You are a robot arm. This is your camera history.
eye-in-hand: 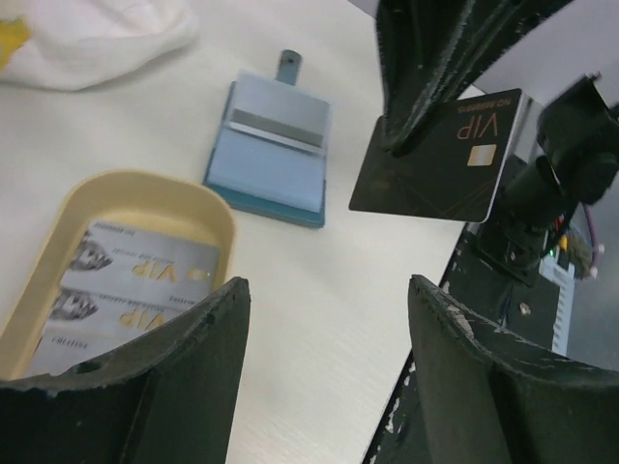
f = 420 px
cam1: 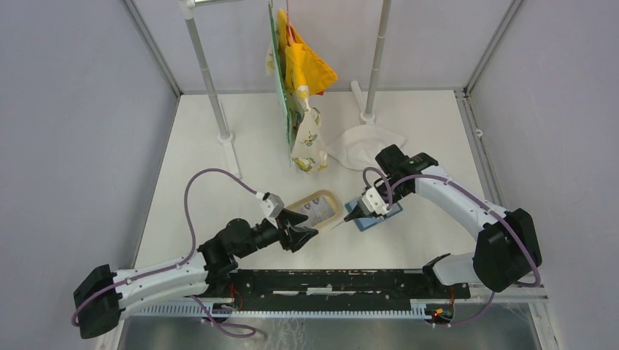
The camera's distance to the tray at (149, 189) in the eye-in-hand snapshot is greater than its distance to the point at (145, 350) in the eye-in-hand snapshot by 20 centimetres.
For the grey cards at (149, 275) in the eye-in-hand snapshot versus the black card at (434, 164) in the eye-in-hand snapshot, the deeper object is the grey cards.
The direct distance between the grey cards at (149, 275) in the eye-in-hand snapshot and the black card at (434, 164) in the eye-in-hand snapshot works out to 19 centimetres.
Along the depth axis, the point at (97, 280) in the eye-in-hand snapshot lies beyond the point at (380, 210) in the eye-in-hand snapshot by 7 centimetres.
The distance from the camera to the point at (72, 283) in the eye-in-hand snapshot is 26 centimetres.
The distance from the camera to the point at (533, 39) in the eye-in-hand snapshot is 62 centimetres.
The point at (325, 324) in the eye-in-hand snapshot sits 31 centimetres from the camera.
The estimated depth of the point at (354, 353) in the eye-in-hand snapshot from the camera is 30 centimetres.
